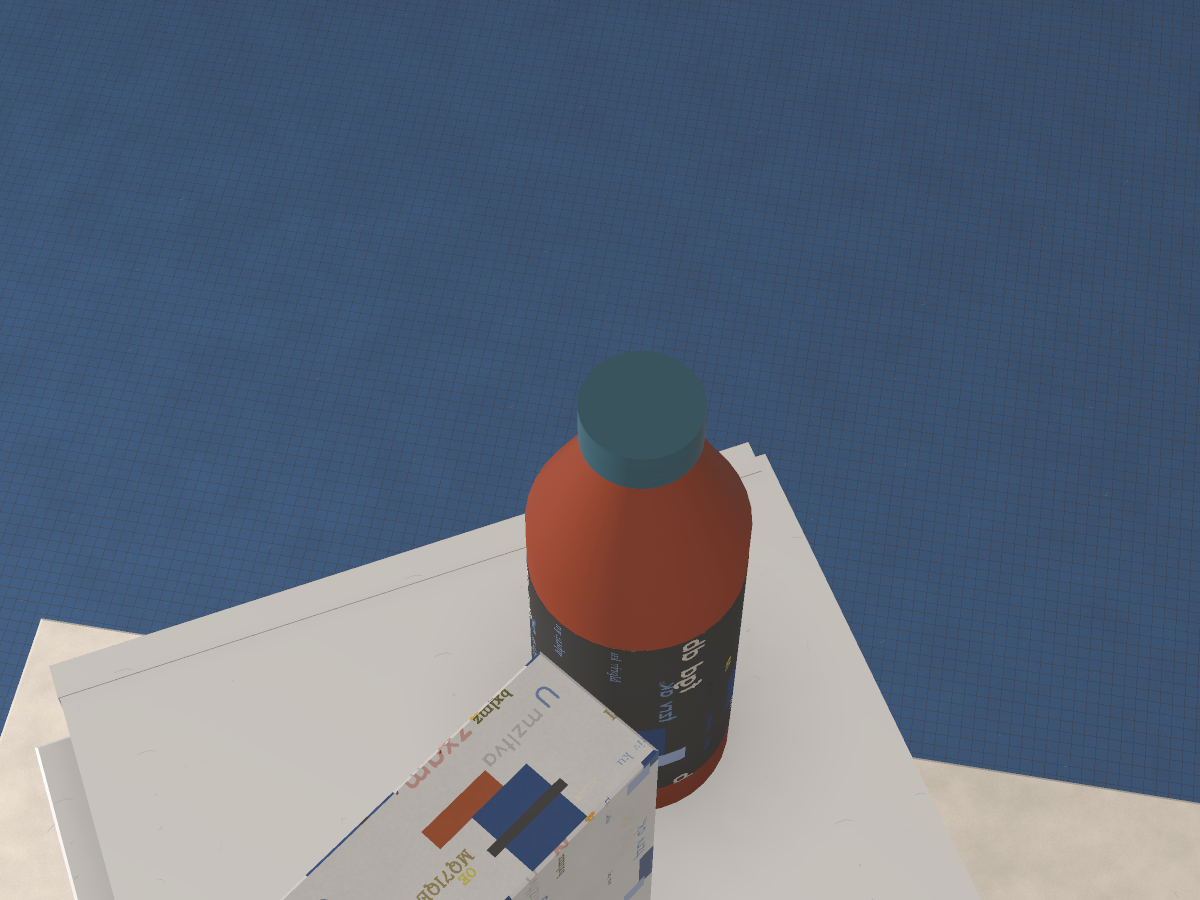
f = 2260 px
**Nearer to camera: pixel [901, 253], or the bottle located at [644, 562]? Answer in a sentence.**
Between pixel [901, 253] and the bottle located at [644, 562], the one more in the foreground is the bottle located at [644, 562].

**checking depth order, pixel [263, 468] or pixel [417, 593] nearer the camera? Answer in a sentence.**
Between pixel [417, 593] and pixel [263, 468], the nearer to the camera turns out to be pixel [417, 593].

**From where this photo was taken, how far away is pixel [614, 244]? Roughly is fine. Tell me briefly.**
The range from the camera to pixel [614, 244] is 2.6 meters.

